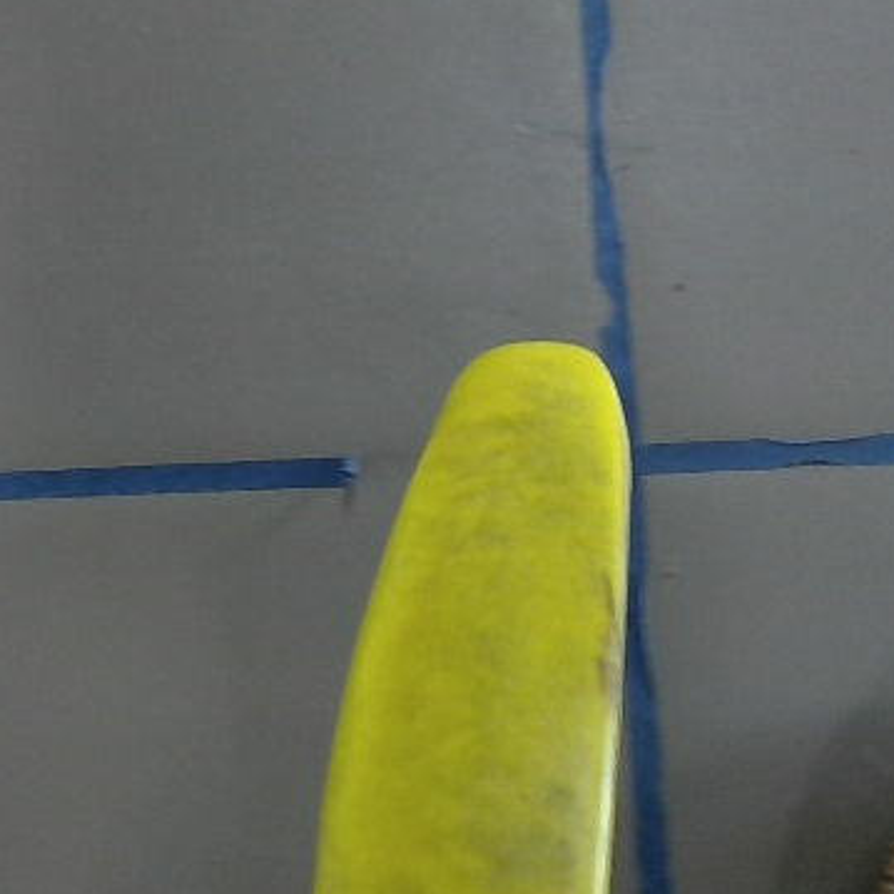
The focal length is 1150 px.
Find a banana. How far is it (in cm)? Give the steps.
Location: (466, 818)
Opposite edges: (341, 727), (616, 744)
Span in pixels = √((616 - 341)² + (744 - 727)²) = 276 px
Physical span ≈ 3.4 cm
Distance from the camera = focal length · physical span / span in pixels = 1150 · 3.4 / 276 = 14.2 cm
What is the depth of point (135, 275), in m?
0.406
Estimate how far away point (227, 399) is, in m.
0.394
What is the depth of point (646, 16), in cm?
39.7
